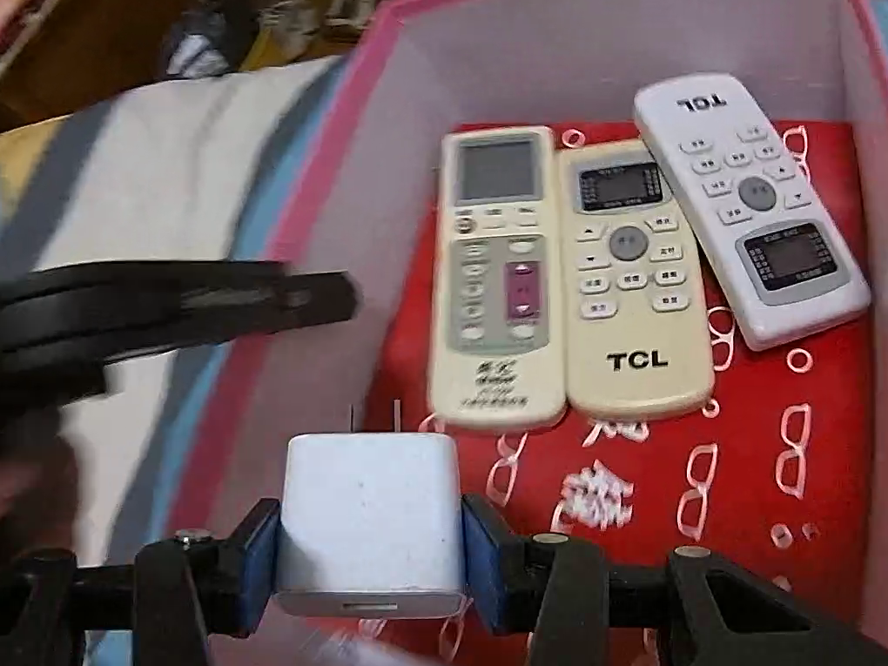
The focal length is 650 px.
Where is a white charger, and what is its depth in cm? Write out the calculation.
Position in the image: (368, 511)
Endpoints: (370, 433), (370, 617)
Span in the image = 617 - 433 = 184 px
Physical span ~ 3.8 cm
Depth = focal length * physical span / span in the image = 650 * 3.8 / 184 = 13.4 cm
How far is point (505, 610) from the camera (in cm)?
9.5
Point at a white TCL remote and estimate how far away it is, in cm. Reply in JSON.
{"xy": [790, 276], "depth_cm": 19.9}
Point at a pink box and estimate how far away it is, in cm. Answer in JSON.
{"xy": [561, 36], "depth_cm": 25.2}
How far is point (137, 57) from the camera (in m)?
1.003
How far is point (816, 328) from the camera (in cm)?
19.3
